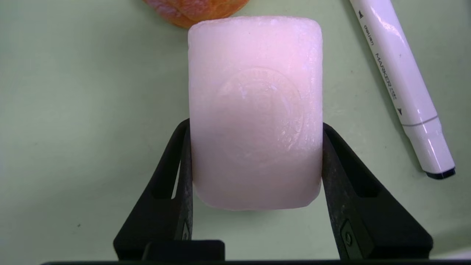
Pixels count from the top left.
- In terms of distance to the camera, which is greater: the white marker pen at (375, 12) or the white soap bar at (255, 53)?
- I'd go with the white marker pen.
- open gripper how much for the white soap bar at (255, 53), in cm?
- Maybe 6.1 cm.
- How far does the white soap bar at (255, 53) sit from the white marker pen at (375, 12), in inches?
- My estimate is 3.2 in.
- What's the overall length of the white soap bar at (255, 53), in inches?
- Maybe 3.4 in.
